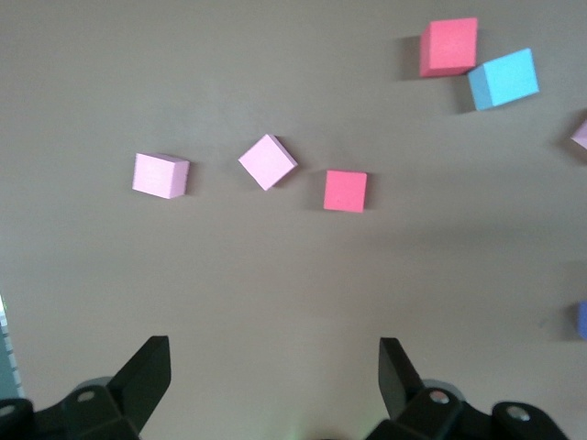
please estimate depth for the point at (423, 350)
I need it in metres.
I'd estimate 0.647 metres.
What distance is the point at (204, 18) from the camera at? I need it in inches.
It's 22.4 inches away.
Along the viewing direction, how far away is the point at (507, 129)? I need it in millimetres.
It's 554 millimetres away.
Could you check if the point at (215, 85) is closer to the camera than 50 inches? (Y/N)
Y.
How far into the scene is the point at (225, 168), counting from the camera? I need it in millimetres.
The point at (225, 168) sits about 616 millimetres away.
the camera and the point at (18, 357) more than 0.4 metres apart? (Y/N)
Y.
